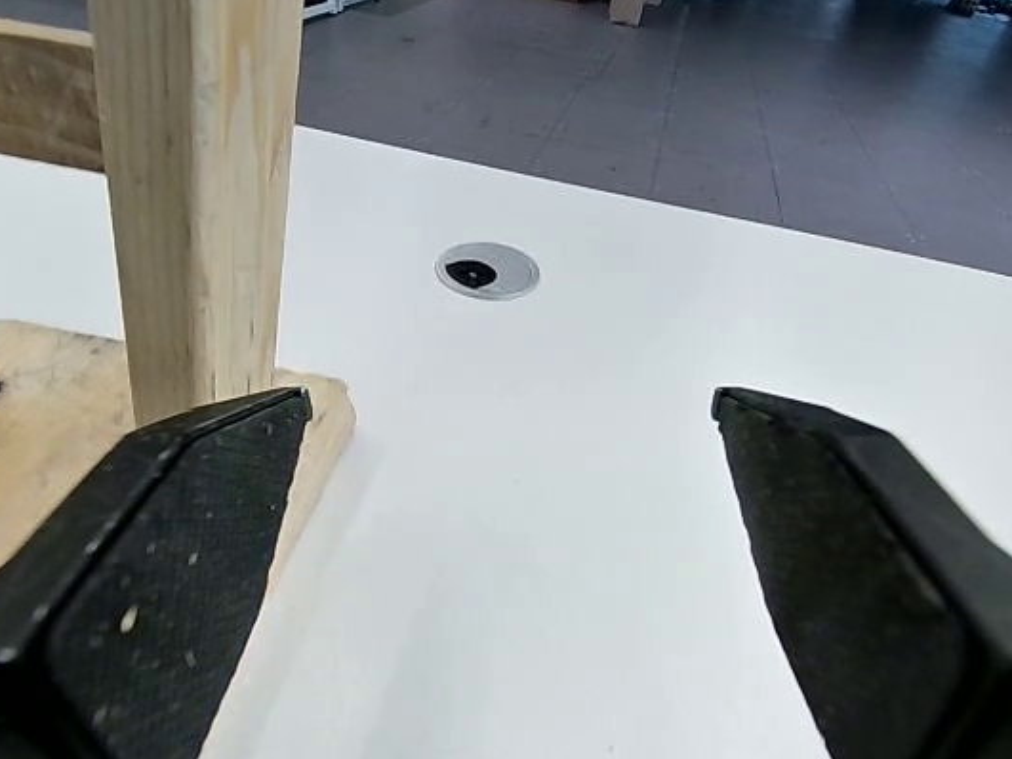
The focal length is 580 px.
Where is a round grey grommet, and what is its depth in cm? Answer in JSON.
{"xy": [485, 273], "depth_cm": 32.3}
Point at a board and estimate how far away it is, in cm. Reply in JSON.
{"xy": [31, 449], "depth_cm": 18.0}
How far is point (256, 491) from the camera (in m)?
0.083
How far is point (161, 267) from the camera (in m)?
0.124
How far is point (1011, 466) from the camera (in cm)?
25.4
